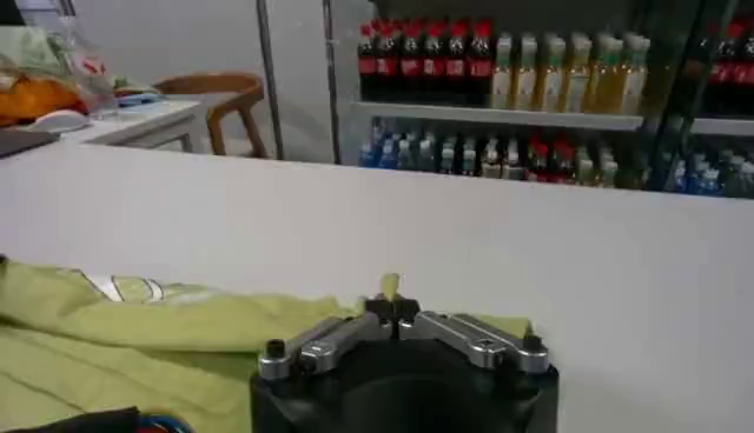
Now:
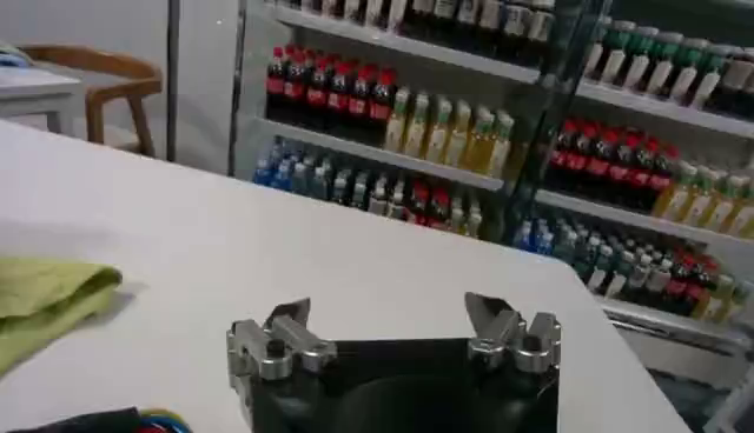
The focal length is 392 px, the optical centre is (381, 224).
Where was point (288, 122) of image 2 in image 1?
[385, 101]
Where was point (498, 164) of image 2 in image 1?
[634, 98]
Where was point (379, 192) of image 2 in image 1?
[492, 155]
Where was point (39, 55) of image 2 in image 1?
[168, 89]
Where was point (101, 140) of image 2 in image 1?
[223, 153]
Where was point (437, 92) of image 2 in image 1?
[545, 30]
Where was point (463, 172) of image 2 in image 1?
[589, 116]
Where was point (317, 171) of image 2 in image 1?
[422, 145]
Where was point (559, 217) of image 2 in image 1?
[722, 148]
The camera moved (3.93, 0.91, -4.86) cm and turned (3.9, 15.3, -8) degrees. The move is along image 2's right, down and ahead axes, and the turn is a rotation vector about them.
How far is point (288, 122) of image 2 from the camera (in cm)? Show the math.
In image 1: (385, 101)
Lens distortion: small
Corrected for the turn = (385, 101) rotated by (-3.9, -15.3, 8) degrees = (295, 121)
Disparity in x = 295 - 288 = 7 px, too small to triangulate
Estimated depth: about 133.2 cm
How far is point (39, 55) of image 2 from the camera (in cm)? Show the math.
In image 1: (168, 89)
Lens distortion: small
Corrected for the turn = (168, 89) rotated by (-3.9, -15.3, 8) degrees = (39, 53)
Disparity in y = 53 - 55 = -2 px, too small to triangulate
Estimated depth: about 157.8 cm
